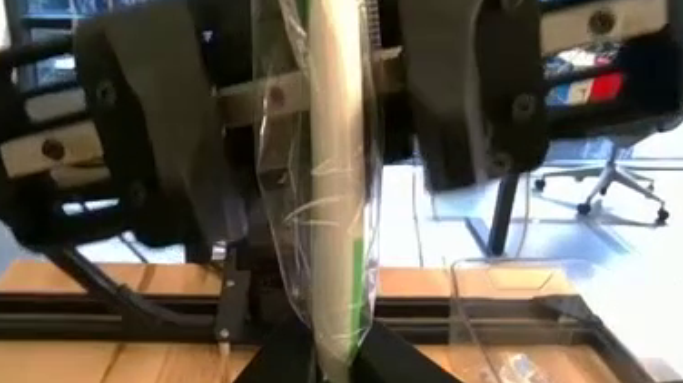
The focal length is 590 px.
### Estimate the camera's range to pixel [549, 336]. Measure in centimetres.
The camera is 68.8 cm from pixel [549, 336].

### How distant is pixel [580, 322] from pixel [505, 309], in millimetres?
Around 81 mm.

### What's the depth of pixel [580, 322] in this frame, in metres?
Roughly 0.697 m.

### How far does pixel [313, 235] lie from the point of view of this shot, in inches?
3.5 in.

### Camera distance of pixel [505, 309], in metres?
The depth is 0.716 m.

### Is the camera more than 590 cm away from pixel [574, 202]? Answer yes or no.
No.

